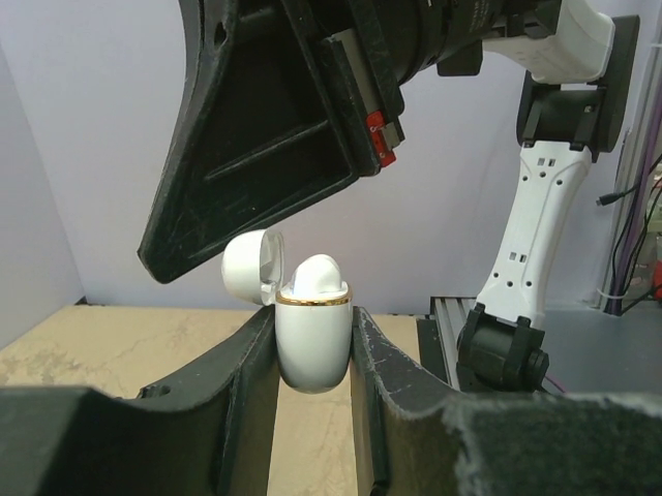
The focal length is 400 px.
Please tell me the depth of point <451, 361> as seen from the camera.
602 mm

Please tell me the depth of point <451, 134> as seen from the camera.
641 mm

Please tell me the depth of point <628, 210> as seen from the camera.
624 mm

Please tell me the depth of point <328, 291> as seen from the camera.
116 mm

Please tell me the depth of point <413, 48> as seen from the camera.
166 mm

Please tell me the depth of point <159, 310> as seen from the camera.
780 mm

